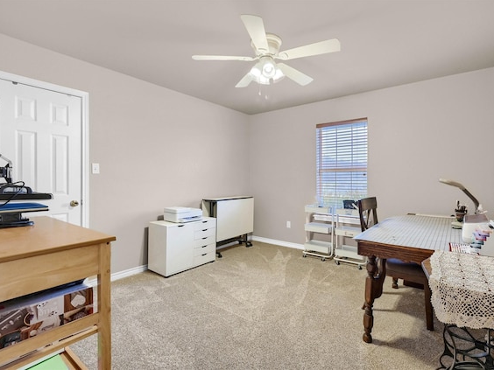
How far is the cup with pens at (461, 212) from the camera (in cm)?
216.4
